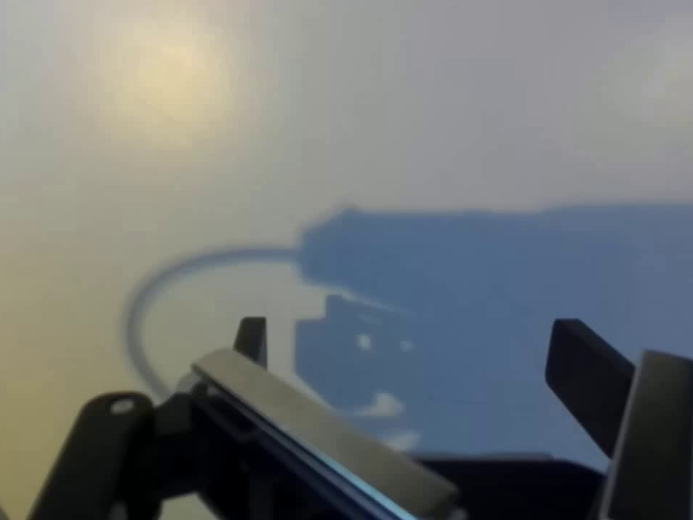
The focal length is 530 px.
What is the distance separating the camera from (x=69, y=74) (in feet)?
0.775

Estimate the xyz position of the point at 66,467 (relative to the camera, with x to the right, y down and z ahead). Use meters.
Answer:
(-0.045, 0.034, 0.083)

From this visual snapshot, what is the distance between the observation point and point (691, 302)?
0.277 m

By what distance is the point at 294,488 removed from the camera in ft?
0.293

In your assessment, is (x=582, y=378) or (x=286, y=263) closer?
(x=582, y=378)

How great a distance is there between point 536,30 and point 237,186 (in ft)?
0.503

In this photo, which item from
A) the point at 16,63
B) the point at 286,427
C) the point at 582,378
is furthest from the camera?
the point at 16,63

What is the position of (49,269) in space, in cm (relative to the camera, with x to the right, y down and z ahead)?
(-14.8, 0.5, 25.5)

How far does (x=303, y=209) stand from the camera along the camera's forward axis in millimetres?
256

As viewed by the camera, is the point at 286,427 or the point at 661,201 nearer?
the point at 286,427

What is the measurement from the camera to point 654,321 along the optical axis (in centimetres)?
27.8

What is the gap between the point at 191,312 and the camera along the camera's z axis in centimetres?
26.4

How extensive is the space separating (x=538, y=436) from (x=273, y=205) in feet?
0.608

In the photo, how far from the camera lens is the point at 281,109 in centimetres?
24.5

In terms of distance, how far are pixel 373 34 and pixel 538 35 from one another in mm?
74

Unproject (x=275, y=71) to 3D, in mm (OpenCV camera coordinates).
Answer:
(-33, -86, 241)

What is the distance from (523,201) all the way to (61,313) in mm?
236

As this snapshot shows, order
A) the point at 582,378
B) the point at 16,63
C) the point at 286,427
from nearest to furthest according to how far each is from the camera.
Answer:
the point at 286,427, the point at 582,378, the point at 16,63

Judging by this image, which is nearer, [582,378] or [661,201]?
[582,378]

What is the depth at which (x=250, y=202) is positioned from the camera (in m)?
0.254

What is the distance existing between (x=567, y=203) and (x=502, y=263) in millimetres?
41

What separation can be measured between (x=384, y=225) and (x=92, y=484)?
0.196 meters

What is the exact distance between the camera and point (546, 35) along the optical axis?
0.245m
